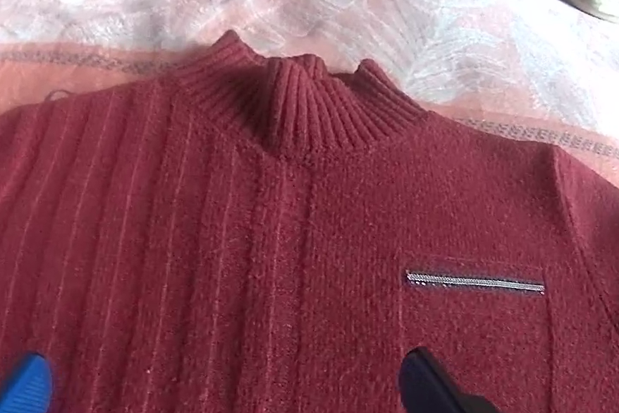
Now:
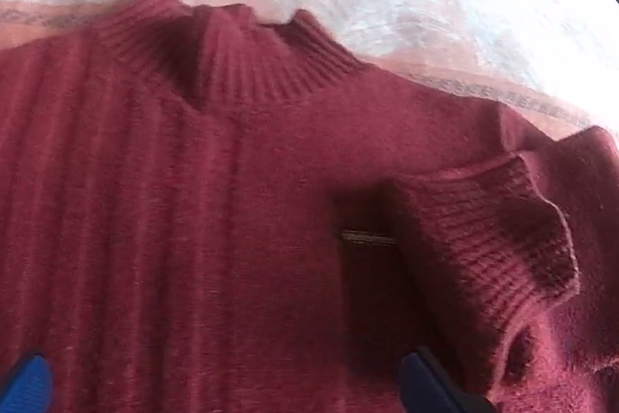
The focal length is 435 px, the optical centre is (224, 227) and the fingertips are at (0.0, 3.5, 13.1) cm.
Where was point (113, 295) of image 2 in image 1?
[192, 325]
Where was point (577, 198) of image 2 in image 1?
out of view
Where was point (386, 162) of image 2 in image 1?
[447, 207]
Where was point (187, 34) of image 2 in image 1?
[262, 84]
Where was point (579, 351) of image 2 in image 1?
out of view
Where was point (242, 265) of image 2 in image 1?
[312, 301]
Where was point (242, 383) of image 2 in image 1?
[309, 410]
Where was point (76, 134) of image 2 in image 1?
[159, 176]
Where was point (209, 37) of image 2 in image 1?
[282, 87]
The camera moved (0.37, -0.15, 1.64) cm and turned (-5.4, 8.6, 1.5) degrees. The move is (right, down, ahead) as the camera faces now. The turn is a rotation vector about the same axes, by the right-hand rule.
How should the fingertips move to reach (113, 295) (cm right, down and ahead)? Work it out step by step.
In image 1: (192, 325)
Lens distortion: too large to triangulate
Depth by eye ≈ 17.2 cm
Right of the camera ≈ -4.5 cm
Down from the camera ≈ 2.8 cm
From the fingertips = (right, down, depth) - fingertips = (-4.5, 2.8, 17.2) - (0.0, 3.5, 13.1) = (-4.5, -0.7, 4.1) cm
Would closing now pinch that exact spot? no
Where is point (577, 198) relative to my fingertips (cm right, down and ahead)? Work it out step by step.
In image 1: out of view, so can't triangulate
Depth by eye ≈ 20.1 cm
Right of the camera ≈ 21.7 cm
Down from the camera ≈ -1.8 cm
From the fingertips = (right, down, depth) - fingertips = (21.7, -1.8, 20.1) - (0.0, 3.5, 13.1) = (21.7, -5.3, 7.0) cm
Would closing now pinch that exact spot? no
